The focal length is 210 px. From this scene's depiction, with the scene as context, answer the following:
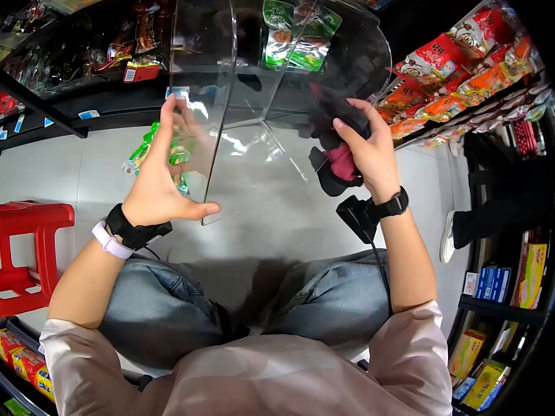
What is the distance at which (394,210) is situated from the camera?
0.795 feet

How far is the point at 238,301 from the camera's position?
0.630 meters

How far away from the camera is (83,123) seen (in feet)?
1.459

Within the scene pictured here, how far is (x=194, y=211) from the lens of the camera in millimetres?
205

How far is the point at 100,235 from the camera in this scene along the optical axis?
0.175 m

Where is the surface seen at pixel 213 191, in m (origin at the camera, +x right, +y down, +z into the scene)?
(-0.198, -0.050, 0.643)

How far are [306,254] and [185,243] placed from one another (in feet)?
1.244

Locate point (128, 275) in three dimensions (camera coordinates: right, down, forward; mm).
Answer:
(-218, 106, 250)

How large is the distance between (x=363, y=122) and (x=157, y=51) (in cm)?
44.7

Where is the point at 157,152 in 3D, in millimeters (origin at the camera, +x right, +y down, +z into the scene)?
(-130, -60, 201)

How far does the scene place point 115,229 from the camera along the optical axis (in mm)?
180

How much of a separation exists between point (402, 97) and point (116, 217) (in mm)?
505

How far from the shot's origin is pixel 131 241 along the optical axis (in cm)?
20.3

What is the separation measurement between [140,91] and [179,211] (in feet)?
1.439

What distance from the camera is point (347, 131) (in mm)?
245

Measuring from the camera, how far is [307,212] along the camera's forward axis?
660 mm
